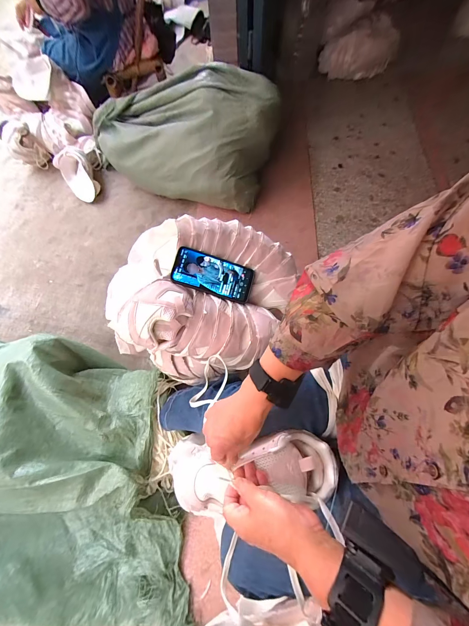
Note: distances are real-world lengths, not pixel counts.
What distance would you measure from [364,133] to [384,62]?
2.095 ft

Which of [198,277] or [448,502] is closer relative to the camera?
[448,502]

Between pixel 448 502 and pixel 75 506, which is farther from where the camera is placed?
pixel 75 506

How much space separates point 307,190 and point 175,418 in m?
1.075

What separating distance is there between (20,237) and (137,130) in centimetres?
77.6

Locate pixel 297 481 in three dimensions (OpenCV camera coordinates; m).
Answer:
(0.088, 0.237, 0.361)

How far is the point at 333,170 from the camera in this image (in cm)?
122.1

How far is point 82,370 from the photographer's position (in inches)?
30.63

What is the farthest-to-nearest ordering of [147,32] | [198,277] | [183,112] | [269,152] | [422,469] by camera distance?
[147,32]
[269,152]
[183,112]
[198,277]
[422,469]

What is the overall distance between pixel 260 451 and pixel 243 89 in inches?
45.33

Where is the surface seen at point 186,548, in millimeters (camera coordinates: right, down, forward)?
(-132, 641, 698)

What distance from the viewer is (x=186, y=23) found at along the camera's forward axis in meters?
1.854

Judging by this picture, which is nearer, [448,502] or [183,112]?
[448,502]

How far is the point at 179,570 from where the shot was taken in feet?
2.219

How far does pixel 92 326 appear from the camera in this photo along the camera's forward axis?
1002mm

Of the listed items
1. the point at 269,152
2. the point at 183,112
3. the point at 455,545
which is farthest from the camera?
the point at 269,152

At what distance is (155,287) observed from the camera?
1.596ft

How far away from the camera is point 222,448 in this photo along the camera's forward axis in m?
0.342

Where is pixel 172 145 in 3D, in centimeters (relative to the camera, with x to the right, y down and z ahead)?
(-22.6, -60.6, 92.9)

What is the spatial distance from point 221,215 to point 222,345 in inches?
32.58

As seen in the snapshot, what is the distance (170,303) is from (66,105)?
1.403 m

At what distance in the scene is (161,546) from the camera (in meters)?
0.679

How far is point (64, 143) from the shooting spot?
1265 mm
